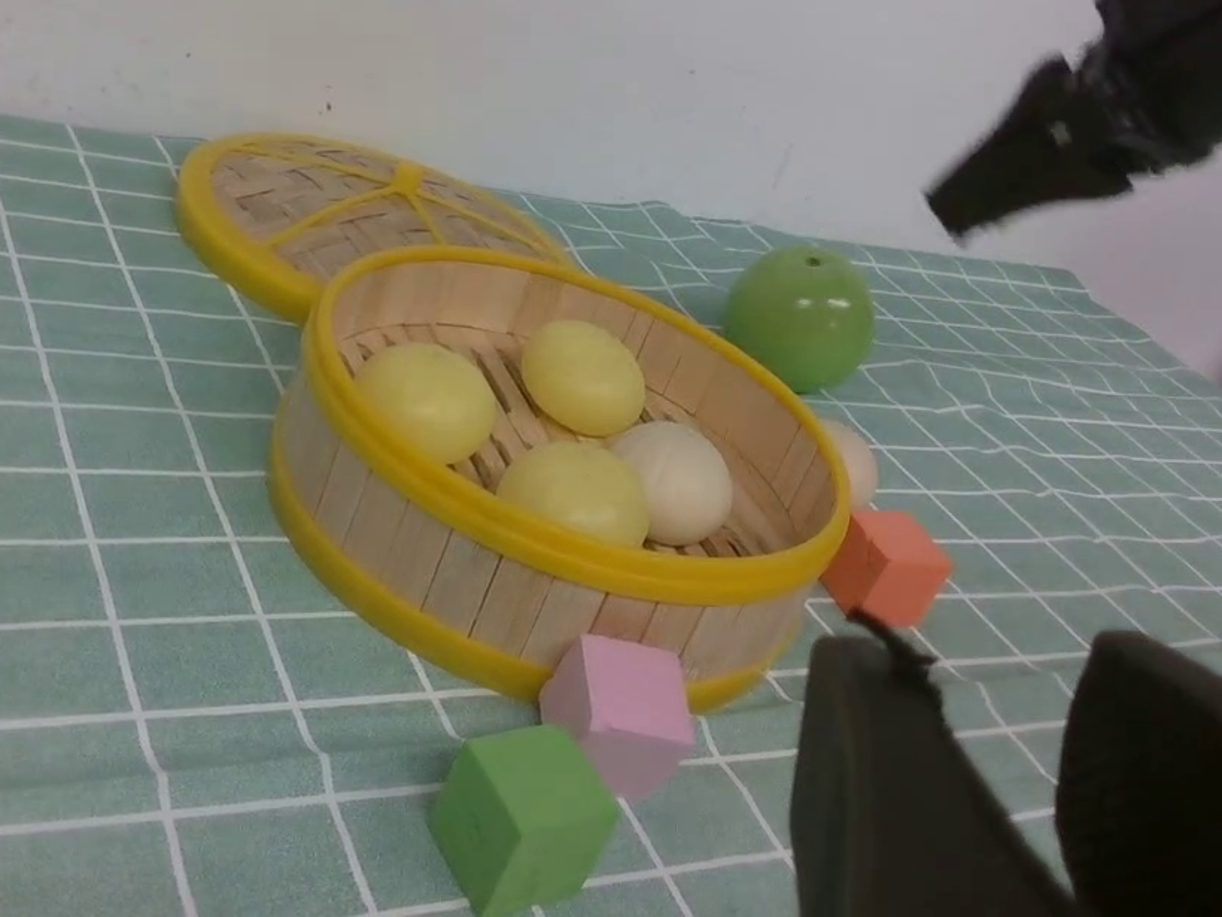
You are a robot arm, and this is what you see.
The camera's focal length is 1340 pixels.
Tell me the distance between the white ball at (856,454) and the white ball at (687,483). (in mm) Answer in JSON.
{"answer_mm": 148}
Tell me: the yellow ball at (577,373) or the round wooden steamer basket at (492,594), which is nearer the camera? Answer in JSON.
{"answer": "round wooden steamer basket"}
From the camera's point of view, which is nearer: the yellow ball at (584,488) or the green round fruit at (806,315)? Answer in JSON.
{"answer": "yellow ball"}
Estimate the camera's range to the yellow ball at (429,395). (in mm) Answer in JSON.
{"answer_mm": 488}
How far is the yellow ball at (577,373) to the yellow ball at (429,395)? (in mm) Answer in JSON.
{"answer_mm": 104}
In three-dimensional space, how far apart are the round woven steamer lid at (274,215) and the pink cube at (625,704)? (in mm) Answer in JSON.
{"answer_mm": 359}
